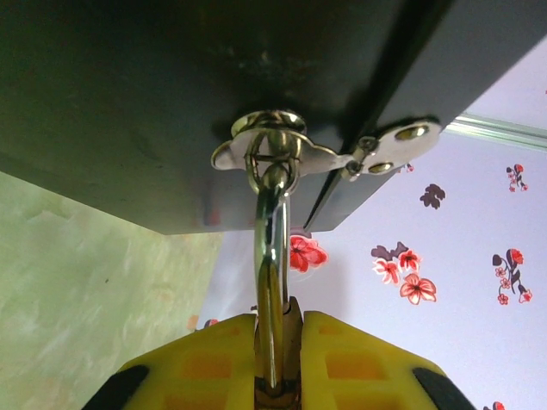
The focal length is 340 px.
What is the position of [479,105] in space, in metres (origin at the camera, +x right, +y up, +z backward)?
(0.440, 0.213, -0.716)

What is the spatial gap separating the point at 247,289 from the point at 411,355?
578mm

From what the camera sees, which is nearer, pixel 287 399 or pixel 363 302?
pixel 287 399

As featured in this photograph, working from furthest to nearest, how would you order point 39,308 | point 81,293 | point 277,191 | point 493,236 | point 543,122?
point 543,122 > point 493,236 > point 81,293 > point 39,308 > point 277,191

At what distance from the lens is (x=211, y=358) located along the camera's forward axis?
0.07 m

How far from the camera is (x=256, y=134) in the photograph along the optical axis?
0.209 feet

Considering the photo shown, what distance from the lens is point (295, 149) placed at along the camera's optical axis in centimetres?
6.5

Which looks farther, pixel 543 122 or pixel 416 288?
pixel 543 122

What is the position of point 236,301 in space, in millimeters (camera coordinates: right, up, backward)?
(-68, -176, -622)

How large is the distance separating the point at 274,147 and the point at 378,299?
0.63 metres

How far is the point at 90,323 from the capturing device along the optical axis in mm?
213

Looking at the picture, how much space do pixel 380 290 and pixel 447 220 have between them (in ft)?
0.68

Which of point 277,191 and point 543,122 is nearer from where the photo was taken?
point 277,191

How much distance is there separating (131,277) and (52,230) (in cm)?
10.7

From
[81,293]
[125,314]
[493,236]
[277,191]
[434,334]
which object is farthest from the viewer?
[493,236]

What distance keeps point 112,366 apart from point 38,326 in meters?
0.12

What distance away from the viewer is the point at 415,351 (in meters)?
0.60

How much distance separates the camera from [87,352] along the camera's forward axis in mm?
218

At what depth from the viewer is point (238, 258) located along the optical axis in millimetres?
647

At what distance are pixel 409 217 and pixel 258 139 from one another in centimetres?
68.8

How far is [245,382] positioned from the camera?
60 mm

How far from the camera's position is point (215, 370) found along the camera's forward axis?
0.227ft

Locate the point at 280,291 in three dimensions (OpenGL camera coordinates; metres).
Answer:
(0.001, -0.016, -0.063)
